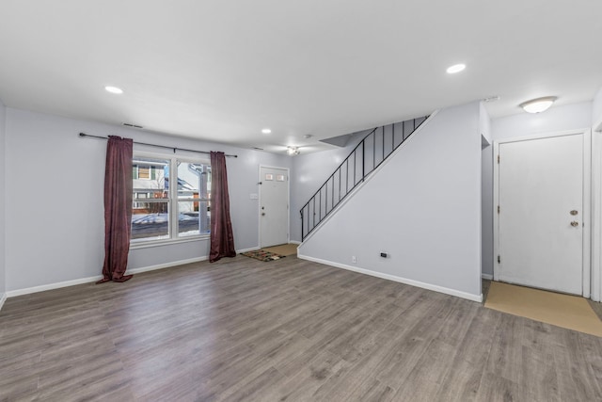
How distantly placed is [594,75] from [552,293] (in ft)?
9.33

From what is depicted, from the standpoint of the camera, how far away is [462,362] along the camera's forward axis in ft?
6.73

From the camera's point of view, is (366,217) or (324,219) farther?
(324,219)

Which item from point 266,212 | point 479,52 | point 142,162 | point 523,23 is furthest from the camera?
point 266,212

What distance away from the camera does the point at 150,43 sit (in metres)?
1.98

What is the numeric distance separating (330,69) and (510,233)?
12.6 feet

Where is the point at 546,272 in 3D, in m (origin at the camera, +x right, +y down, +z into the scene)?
(3.66, 1.06, 3.59)

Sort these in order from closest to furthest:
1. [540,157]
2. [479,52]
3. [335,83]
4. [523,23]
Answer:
[523,23]
[479,52]
[335,83]
[540,157]

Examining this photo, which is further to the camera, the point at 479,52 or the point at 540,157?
the point at 540,157

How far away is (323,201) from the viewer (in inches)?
268

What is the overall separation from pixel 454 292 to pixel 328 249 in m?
2.32

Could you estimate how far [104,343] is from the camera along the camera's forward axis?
2.35m

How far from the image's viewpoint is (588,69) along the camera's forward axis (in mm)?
2412

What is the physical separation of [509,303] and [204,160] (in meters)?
5.82

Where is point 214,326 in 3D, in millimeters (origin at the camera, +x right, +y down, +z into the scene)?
(-945, 1374, 2648)

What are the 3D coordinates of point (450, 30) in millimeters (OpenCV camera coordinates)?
(1126, -1286, 1821)

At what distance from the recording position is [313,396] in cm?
170

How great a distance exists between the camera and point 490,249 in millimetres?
4047

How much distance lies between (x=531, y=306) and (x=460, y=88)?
288cm

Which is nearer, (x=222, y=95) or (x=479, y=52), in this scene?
(x=479, y=52)

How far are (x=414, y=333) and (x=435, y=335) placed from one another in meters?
0.21

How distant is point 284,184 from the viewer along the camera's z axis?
23.6 ft

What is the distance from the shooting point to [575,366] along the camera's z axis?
6.53 ft
